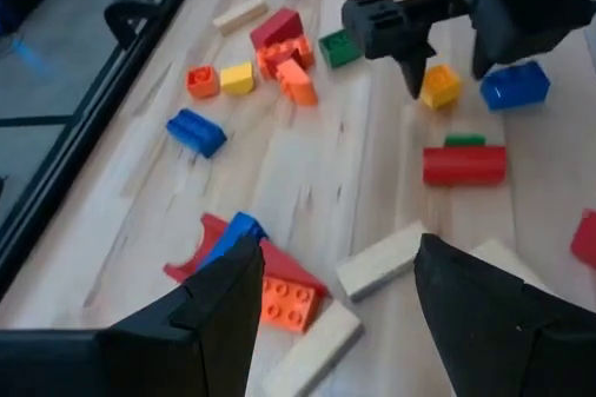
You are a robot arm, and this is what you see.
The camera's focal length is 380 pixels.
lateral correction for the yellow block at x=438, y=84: right
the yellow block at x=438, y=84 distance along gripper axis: 10.7 inches
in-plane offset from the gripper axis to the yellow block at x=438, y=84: 4.6 inches to the right and 1.0 inches up
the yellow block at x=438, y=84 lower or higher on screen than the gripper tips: higher
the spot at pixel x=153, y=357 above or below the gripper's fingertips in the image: below
